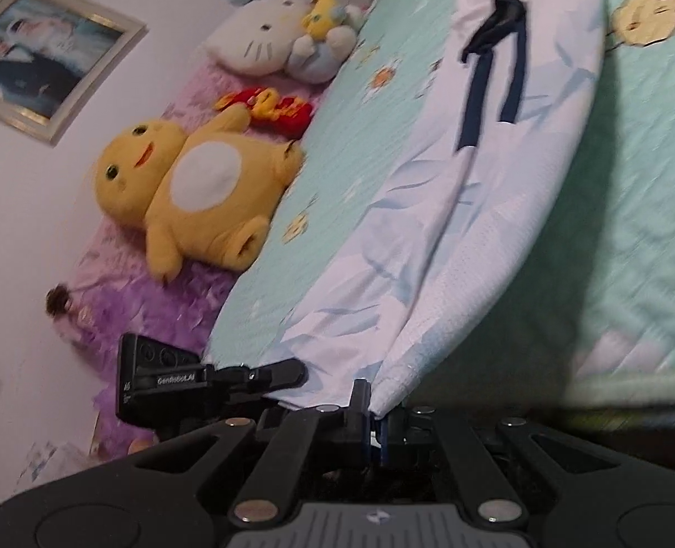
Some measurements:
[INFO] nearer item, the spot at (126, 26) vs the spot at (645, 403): spot at (645, 403)
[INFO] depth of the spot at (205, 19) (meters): 1.7
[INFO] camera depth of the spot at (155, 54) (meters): 1.6
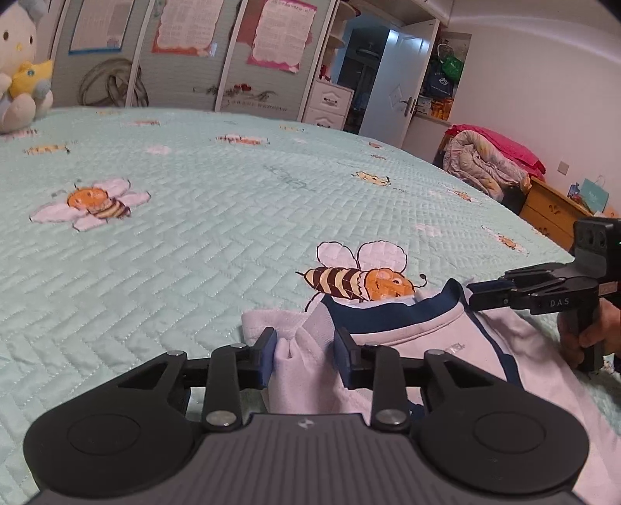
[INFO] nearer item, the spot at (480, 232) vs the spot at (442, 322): spot at (442, 322)
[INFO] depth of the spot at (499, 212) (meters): 0.9
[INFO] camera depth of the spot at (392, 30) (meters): 2.5
